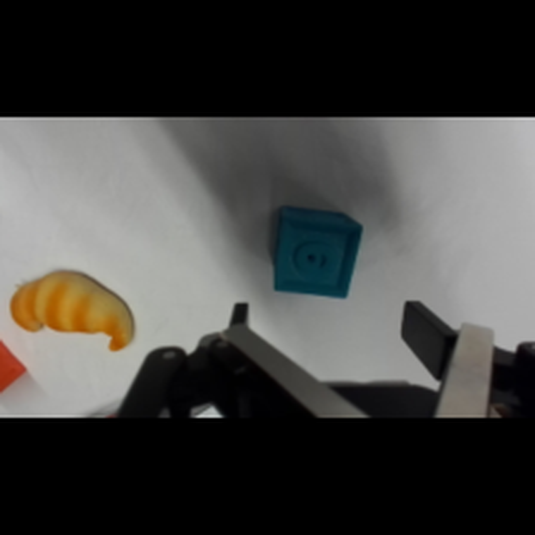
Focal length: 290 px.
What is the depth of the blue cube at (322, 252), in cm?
19.2
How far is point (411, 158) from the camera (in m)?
0.225
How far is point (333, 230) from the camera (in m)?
0.189
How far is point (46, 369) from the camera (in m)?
0.298
